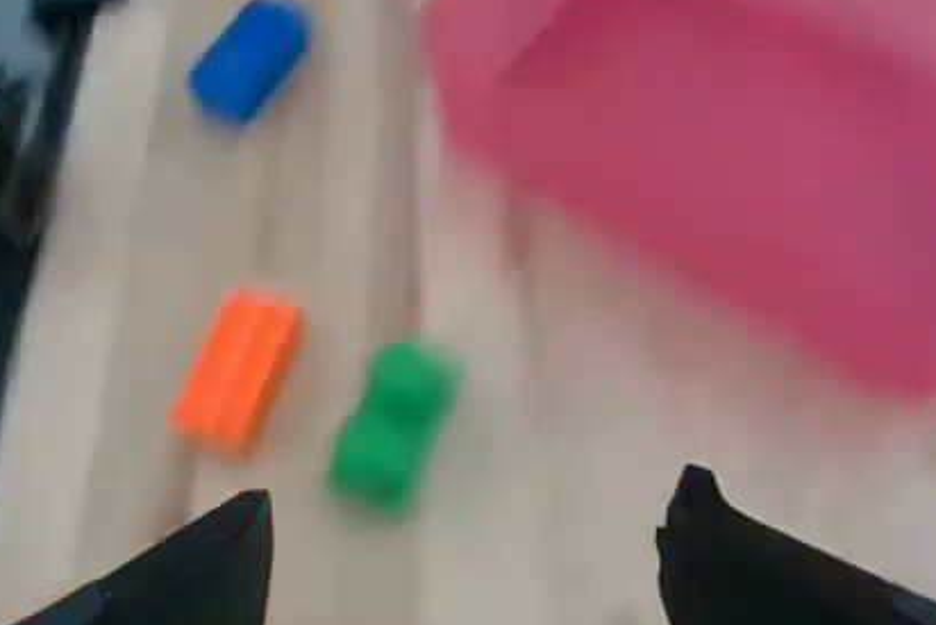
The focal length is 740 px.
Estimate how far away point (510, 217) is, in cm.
33.7
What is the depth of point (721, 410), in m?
0.29
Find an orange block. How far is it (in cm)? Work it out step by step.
Location: (219, 412)
Edges: (205, 445), (275, 294)
Size in pixels = √((275 - 205)² + (445 - 294)²) = 166 px
Real size ≈ 7.0 cm
Distance = focal length · real size / size in pixels = 740 · 7.0 / 166 = 31.2 cm
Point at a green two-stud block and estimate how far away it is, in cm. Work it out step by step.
Location: (391, 426)
Edges: (361, 499), (426, 346)
Size in pixels = √((426 - 361)² + (499 - 346)²) = 166 px
Real size ≈ 6.2 cm
Distance = focal length · real size / size in pixels = 740 · 6.2 / 166 = 27.6 cm
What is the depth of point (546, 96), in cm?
36.0
